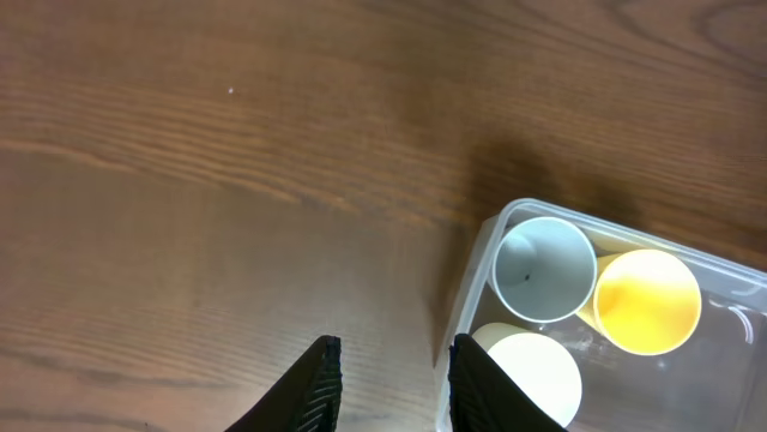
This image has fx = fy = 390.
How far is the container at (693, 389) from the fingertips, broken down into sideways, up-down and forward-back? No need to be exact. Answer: right 12 inches, down 10 inches and forward 8 inches
